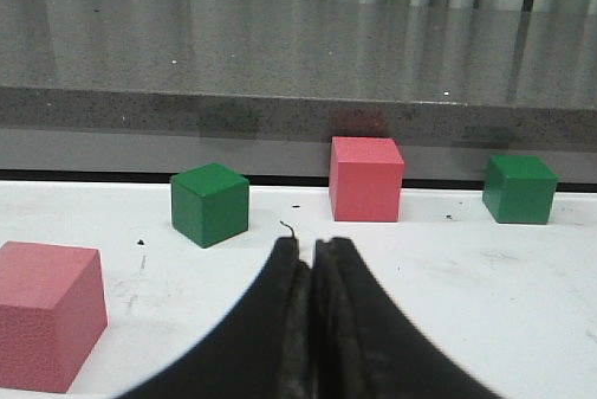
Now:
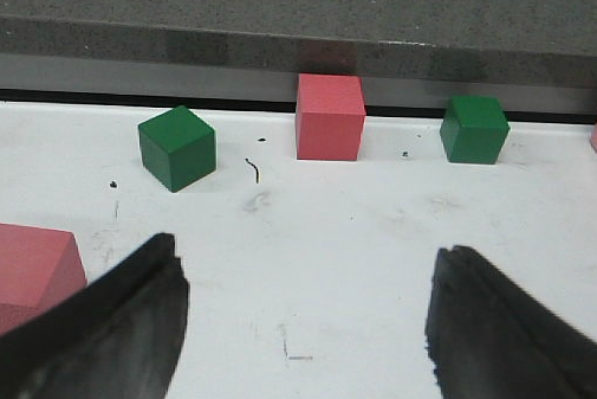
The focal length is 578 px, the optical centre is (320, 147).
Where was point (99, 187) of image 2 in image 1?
[126, 245]
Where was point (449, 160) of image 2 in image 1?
[497, 221]
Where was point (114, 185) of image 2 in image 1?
[141, 243]
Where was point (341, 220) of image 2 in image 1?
[387, 270]
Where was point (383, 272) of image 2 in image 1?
[442, 316]
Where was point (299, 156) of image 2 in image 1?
[336, 218]
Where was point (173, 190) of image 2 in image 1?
[203, 245]
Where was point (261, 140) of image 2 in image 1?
[295, 206]
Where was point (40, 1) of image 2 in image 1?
[83, 78]
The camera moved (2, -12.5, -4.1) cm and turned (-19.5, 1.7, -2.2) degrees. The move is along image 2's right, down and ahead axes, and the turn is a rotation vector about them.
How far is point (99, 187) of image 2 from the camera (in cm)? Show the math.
In image 1: (126, 245)
Lens distortion: small
With the camera's turn undone = (126, 245) rotated by (19.5, -1.7, 2.2) degrees = (106, 38)
Shift in y = 38 − 187 = -149 px
Pixels from centre = 38 − 147 = -109 px
Depth = (focal length × move down − pixels from centre × move ahead) ÷ shift = (578 × (-12.5) − (-109) × (-4.1)) ÷ (-149) = (-7225 − 446.9) ÷ (-149) = -7671.9 ÷ (-149) = 51.5 cm
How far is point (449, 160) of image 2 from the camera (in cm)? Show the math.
In image 1: (497, 221)
Lens distortion: small
With the camera's turn undone = (497, 221) rotated by (19.5, -1.7, 2.2) degrees = (481, 29)
Shift in y = 29 − 160 = -131 px
Pixels from centre = 29 − 147 = -118 px
Depth = (focal length × move down − pixels from centre × move ahead) ÷ shift = (578 × (-12.5) − (-118) × (-4.1)) ÷ (-131) = (-7225 − 483.8) ÷ (-131) = -7708.8 ÷ (-131) = 58.8 cm
